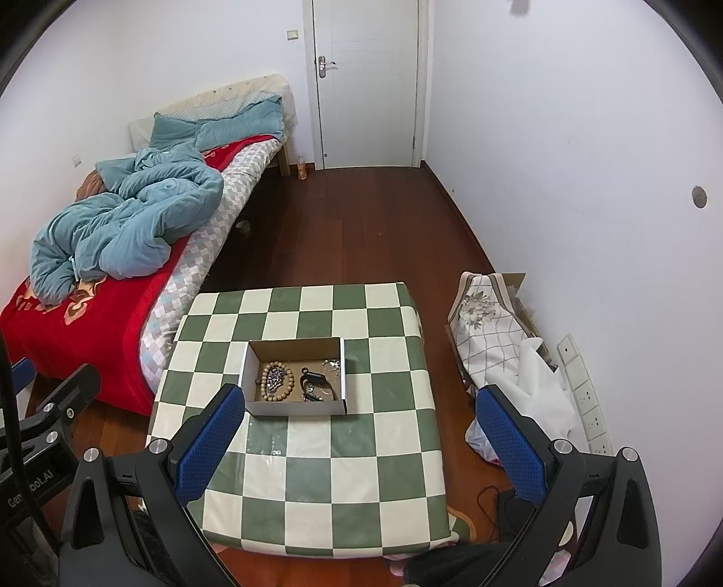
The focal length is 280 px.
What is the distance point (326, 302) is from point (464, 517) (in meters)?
0.574

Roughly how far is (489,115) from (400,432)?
4.604 ft

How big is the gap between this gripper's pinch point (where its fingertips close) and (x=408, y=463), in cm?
36.4

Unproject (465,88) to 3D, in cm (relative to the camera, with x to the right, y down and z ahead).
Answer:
(61.0, -126.4, 115.6)

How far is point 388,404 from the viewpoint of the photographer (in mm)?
477

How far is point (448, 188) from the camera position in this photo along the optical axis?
175.6 centimetres

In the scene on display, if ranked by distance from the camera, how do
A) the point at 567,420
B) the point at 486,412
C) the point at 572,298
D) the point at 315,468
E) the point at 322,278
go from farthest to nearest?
the point at 322,278, the point at 572,298, the point at 567,420, the point at 315,468, the point at 486,412

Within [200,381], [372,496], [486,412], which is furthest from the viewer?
[200,381]

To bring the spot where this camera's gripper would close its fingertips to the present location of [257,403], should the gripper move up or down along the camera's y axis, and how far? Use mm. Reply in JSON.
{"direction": "down", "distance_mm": 123}

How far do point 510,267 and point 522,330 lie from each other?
36.0 cm

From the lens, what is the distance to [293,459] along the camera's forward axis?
40.9 centimetres

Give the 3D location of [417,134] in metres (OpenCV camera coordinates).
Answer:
(0.500, -1.482, 2.041)

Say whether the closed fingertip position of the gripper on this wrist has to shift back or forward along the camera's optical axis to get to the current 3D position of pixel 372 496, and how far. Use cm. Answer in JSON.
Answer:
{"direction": "forward", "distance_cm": 23.9}

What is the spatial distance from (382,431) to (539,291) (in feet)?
2.687

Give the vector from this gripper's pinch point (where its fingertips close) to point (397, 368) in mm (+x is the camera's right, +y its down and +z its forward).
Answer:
(71, 83, 396)

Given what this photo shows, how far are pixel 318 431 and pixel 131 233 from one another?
0.718m

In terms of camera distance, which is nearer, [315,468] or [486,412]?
[486,412]

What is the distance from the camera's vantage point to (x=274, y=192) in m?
2.015

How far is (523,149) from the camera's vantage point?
83.8 centimetres

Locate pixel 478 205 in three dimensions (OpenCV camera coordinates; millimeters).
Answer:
(643, -549, 1345)

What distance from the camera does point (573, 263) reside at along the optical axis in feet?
2.234

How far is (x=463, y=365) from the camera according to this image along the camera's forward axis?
2.712ft

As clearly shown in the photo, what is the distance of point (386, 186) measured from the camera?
2.012 m

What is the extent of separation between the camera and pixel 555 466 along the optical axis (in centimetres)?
5.7

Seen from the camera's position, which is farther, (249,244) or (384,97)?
(384,97)

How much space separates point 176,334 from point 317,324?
36.6cm

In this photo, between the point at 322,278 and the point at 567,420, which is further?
the point at 322,278
